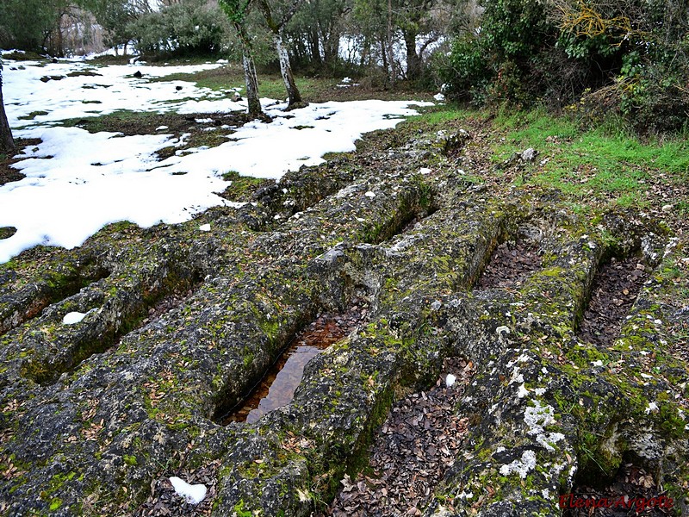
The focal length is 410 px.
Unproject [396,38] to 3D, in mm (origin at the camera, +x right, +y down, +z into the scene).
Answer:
(2804, -11841, 21906)

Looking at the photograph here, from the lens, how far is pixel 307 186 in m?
9.80

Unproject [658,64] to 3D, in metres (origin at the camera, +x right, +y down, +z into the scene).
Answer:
(7.13, -4.41, 9.25)

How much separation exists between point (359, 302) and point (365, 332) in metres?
1.43

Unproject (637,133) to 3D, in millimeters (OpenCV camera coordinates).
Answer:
(7040, -3008, 9773)

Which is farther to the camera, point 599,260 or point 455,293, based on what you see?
point 599,260

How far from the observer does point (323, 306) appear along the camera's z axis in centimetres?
658

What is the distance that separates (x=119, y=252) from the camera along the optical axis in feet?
24.3

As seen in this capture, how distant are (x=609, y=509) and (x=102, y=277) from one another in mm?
7995

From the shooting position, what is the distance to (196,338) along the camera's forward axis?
17.5ft

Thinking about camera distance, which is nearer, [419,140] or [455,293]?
[455,293]

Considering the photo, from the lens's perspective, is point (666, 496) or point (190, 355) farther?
point (190, 355)

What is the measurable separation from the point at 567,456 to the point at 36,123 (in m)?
19.9

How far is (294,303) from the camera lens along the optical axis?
625cm

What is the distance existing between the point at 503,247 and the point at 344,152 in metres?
6.29

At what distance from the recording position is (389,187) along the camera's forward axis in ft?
29.7

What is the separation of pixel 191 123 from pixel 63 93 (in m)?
10.8

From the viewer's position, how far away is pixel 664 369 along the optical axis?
4484 mm

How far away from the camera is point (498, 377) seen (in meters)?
4.55

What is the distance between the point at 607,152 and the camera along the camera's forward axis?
9445 millimetres

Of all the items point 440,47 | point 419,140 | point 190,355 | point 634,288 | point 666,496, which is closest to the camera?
point 666,496

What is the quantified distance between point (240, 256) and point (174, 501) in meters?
4.13

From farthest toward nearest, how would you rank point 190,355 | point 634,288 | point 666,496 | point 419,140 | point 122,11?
point 122,11 > point 419,140 > point 634,288 > point 190,355 > point 666,496
